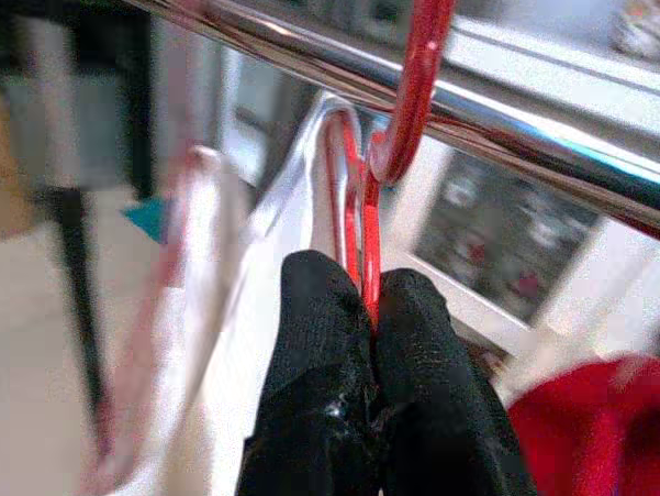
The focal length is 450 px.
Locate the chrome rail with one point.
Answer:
[546, 146]

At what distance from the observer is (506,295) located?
0.76 metres

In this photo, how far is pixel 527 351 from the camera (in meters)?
0.72

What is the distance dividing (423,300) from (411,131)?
0.096ft

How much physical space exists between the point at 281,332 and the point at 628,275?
0.66m

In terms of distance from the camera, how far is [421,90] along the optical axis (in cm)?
6.7

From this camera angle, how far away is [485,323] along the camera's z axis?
2.514 feet

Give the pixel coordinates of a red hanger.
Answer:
(406, 102)

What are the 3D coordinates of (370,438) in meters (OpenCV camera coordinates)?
(0.005, 0.026, 0.060)

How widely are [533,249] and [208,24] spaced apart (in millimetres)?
679

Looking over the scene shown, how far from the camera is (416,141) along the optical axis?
0.07m

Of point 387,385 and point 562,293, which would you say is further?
point 562,293

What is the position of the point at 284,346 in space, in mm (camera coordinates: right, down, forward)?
(-7, 15, 66)

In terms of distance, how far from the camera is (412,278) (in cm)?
8.7

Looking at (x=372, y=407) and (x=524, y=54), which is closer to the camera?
(x=372, y=407)

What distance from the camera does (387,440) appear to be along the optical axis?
6.1 cm

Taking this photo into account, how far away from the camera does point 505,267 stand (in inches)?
30.12

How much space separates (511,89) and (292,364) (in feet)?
0.28

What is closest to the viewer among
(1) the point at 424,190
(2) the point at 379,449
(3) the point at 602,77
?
(2) the point at 379,449
